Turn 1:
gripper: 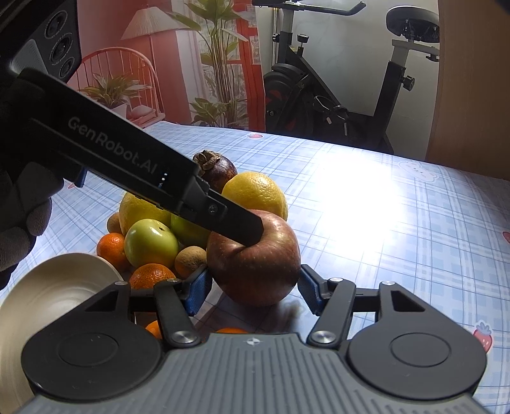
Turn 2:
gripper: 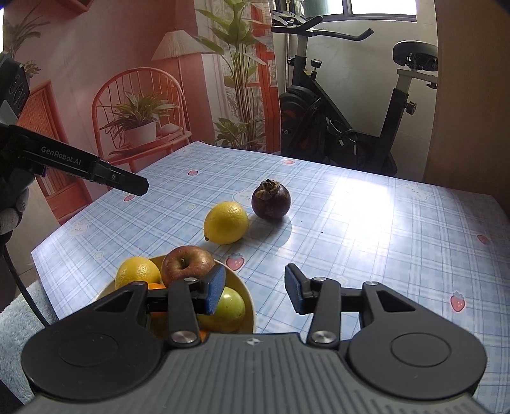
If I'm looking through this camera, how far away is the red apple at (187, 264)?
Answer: 23.4 cm
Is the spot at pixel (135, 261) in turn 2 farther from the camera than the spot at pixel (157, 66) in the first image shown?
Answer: no
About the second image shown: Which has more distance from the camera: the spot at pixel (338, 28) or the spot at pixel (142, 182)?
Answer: the spot at pixel (338, 28)
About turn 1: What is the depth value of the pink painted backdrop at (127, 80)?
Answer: 73.1 cm
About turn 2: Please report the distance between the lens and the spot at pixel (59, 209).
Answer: 79.6 cm
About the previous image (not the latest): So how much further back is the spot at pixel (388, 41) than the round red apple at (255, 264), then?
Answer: 64.9 cm
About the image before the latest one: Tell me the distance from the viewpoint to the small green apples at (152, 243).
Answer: 17.3 cm
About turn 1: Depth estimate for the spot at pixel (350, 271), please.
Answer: 17.7 cm
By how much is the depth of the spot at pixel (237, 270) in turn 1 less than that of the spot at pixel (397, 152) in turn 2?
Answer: 101.9 cm
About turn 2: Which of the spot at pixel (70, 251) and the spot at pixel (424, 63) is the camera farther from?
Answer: the spot at pixel (424, 63)
